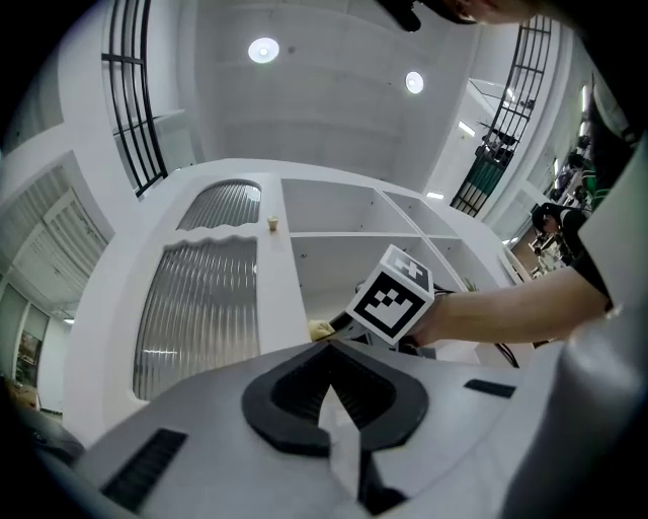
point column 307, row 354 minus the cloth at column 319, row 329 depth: -14.2 cm.
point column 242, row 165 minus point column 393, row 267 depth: 124.6 cm.
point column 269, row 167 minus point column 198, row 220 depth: 111.6 cm.
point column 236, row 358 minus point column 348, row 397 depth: 5.7 cm.
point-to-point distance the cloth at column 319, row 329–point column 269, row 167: 167.4 cm.
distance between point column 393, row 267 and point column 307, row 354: 10.6 cm.
